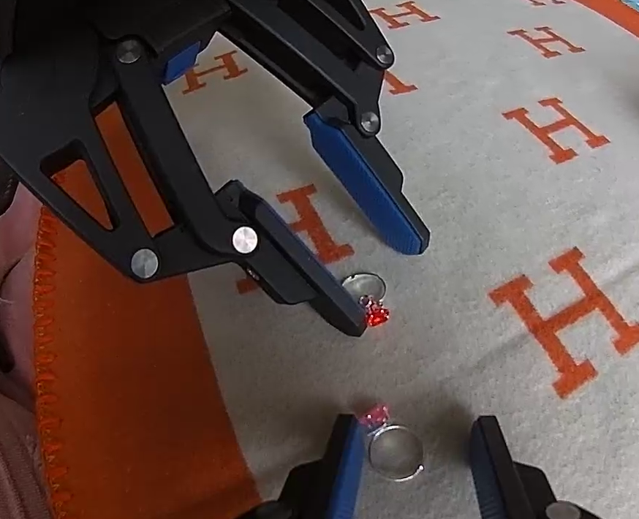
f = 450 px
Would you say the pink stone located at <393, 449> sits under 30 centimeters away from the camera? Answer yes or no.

yes

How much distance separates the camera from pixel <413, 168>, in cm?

19.2

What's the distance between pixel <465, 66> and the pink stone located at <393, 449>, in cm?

22.7

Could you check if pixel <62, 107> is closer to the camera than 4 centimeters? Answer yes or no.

no

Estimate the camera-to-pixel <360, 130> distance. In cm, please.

13.9

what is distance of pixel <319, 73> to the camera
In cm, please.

13.2

